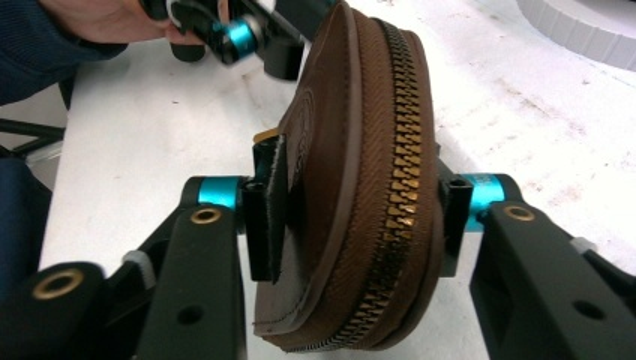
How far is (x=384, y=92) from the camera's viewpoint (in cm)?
6.7

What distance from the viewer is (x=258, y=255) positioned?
0.252ft

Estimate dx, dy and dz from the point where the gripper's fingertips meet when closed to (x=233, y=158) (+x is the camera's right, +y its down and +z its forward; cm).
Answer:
(-5.6, -1.8, 7.1)

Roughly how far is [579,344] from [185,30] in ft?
0.553

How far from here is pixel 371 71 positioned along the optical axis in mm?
70

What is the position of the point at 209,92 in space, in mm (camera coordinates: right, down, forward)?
(-75, -61, 226)

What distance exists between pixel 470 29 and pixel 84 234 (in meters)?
0.252

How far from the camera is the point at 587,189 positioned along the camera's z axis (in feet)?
0.411

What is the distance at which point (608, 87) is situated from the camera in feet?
0.489

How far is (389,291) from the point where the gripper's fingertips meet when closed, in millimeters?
51

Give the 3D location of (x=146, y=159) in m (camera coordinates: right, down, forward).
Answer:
(-0.106, -0.012, 0.201)

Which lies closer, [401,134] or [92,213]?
[401,134]

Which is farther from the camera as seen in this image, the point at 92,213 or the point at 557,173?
the point at 92,213

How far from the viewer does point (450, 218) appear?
74 mm

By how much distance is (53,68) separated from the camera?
23.6cm

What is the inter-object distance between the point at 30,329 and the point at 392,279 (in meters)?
0.056

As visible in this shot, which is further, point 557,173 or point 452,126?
point 452,126

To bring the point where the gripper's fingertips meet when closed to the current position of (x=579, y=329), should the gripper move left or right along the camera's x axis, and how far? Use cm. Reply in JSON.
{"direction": "right", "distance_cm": 2.3}

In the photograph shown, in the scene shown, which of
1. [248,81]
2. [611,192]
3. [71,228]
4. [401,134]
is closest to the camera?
[401,134]

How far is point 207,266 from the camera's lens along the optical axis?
0.052m

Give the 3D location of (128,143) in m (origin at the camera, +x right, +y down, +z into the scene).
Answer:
(-0.126, -0.024, 0.215)

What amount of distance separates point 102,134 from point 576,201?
27.5cm

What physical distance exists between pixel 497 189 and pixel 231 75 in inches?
7.90

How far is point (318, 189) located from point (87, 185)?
7.61 inches

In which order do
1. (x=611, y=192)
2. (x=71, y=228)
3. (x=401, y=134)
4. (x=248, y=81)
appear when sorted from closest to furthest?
1. (x=401, y=134)
2. (x=611, y=192)
3. (x=71, y=228)
4. (x=248, y=81)

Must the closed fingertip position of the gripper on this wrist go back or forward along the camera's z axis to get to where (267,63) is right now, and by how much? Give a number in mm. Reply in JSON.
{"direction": "forward", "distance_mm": 30}

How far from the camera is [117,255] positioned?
164 mm
